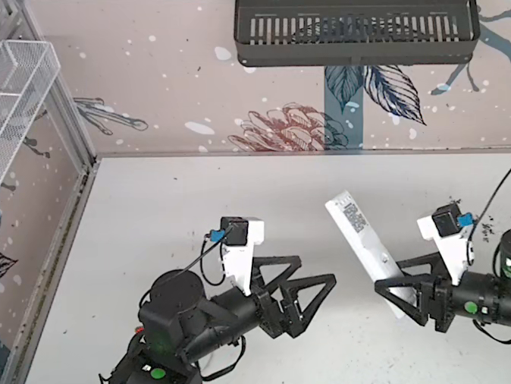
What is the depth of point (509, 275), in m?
0.613
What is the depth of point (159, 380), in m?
0.596
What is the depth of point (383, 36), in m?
1.096
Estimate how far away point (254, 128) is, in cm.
125.7
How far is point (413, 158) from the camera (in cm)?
129.4
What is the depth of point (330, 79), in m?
1.161
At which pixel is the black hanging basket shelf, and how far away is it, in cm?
(276, 25), 97.7 cm
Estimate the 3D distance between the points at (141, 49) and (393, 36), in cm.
50.5
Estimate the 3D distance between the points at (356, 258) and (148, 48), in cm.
65.9
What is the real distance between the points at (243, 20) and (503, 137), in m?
0.655
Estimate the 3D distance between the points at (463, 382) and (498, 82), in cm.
62.5
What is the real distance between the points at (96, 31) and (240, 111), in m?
0.328
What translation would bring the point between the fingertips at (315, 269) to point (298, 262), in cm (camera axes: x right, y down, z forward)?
-2.4, -0.3, 4.4
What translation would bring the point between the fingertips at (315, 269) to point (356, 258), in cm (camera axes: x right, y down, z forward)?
5.5, -1.5, -0.6
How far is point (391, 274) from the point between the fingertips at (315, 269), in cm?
10.2
